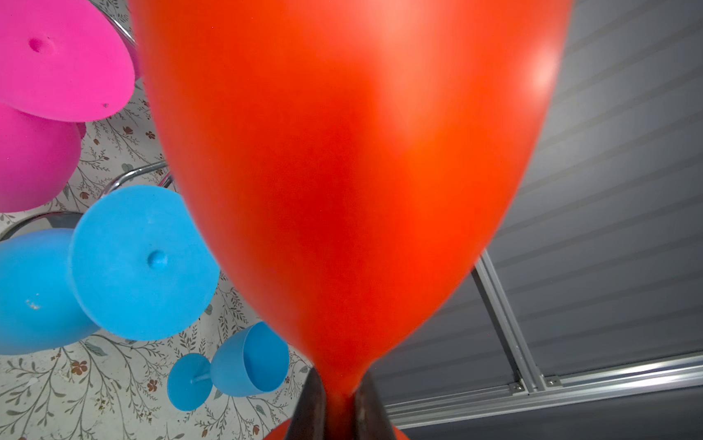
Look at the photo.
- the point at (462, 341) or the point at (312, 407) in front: The point at (312, 407)
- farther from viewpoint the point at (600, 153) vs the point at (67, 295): The point at (600, 153)
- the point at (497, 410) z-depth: 58.5 cm
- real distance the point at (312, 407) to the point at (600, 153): 60.3 cm
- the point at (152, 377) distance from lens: 37.7 cm
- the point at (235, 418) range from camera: 45.6 cm
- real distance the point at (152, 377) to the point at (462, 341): 57.8 cm
